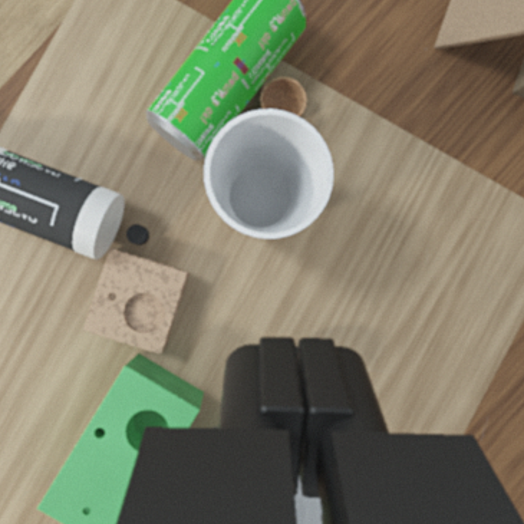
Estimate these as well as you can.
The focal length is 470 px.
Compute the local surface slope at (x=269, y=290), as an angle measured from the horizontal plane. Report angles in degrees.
0
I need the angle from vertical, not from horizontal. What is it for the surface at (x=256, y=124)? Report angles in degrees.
7
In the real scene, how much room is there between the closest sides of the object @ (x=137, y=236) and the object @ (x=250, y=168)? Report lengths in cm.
6.3
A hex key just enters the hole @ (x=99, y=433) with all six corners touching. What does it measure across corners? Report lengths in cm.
0.8
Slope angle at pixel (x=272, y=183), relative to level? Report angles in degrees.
1
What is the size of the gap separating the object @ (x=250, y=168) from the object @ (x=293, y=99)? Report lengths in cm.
2.8
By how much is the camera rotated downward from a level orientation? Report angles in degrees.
86
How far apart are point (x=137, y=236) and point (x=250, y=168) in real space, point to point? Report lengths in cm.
10.3
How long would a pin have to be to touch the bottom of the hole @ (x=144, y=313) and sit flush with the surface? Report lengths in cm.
0.6
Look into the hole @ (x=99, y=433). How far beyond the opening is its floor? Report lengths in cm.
1.3
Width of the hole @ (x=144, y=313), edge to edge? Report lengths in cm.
3.0
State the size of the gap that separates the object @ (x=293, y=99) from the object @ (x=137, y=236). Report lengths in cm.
12.7
